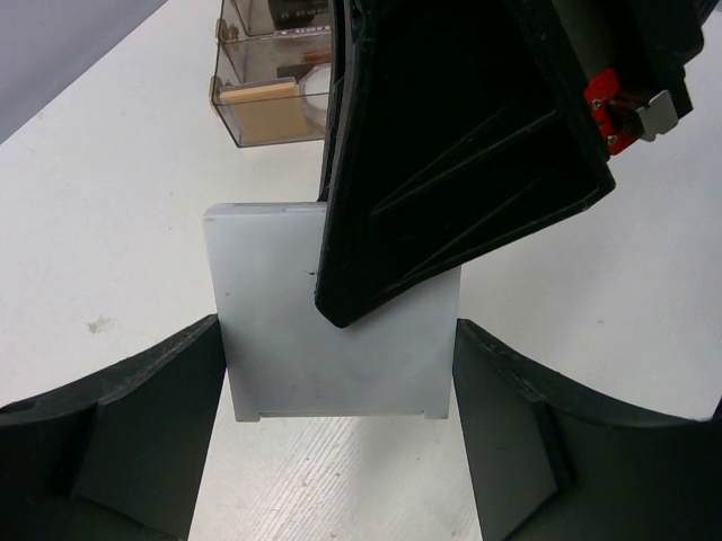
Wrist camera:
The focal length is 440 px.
Prompt: How far is the spot at [243, 364] from the tray at pixel [243, 46]?
Response: 44.4 centimetres

Prompt: How far is the spot at [504, 300] from the spot at [672, 196]?
Response: 18.0 centimetres

Prompt: How far is the spot at [628, 415] from the spot at [246, 435]?
Response: 31.2 centimetres

Prompt: How far is the spot at [428, 370] from the spot at [84, 185]?
Response: 44.4 centimetres

Prompt: Say the depth of the spot at [628, 415].
Response: 6.9 centimetres

Prompt: Now determine: the spot at [246, 435] or the tray at pixel [243, 46], which is farther from the camera?
Response: the tray at pixel [243, 46]

Prompt: Is the spot at [84, 185] in front of the spot at [243, 364], as seen from the camera? True or false?
Response: false

